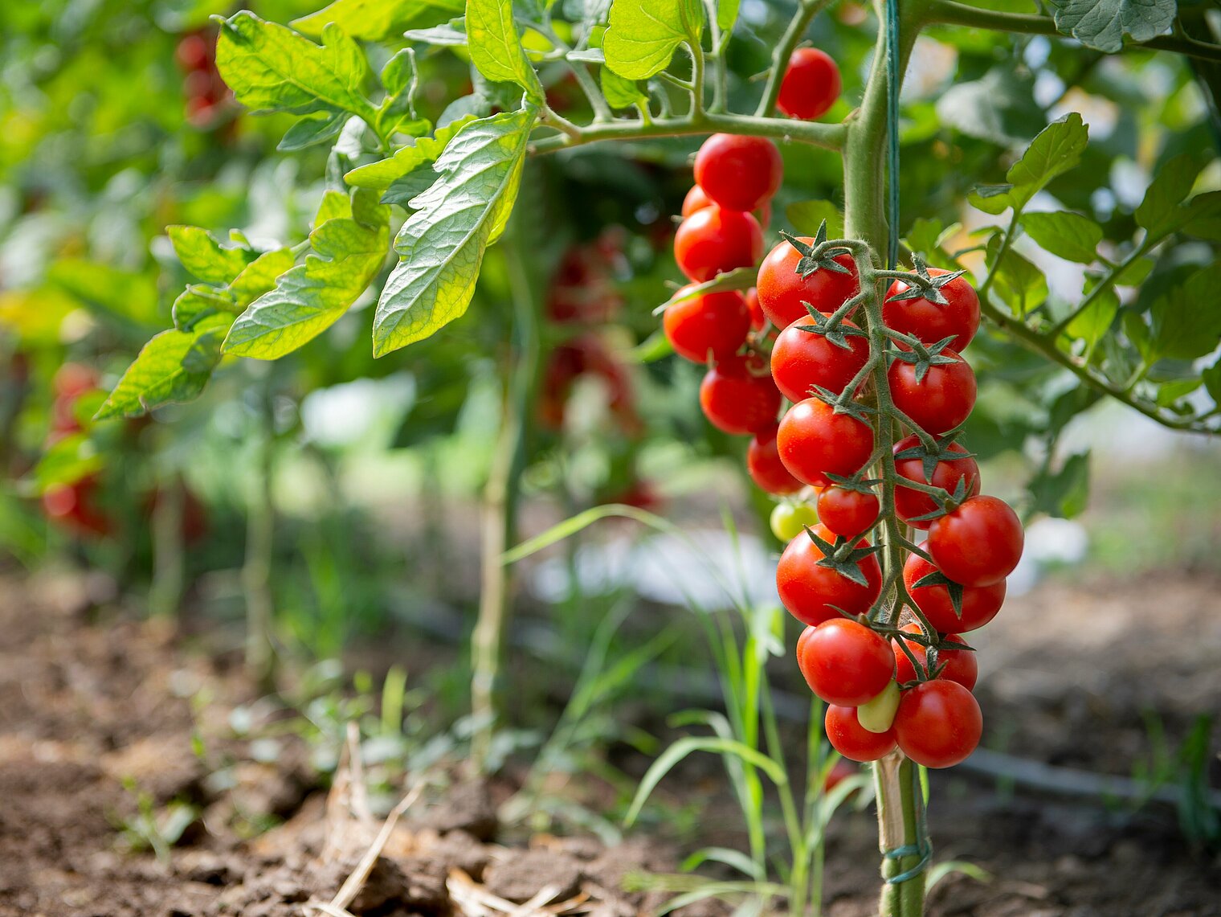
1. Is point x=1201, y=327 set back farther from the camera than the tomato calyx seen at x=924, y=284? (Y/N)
Y
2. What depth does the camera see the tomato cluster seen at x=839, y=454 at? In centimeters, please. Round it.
35
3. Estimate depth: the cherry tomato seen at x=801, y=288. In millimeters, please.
366
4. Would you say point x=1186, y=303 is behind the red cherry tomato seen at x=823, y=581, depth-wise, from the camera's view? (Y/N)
Y
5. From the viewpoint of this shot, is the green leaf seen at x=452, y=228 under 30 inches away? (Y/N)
Y
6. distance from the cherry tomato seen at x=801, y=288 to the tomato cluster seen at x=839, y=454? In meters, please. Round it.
0.05
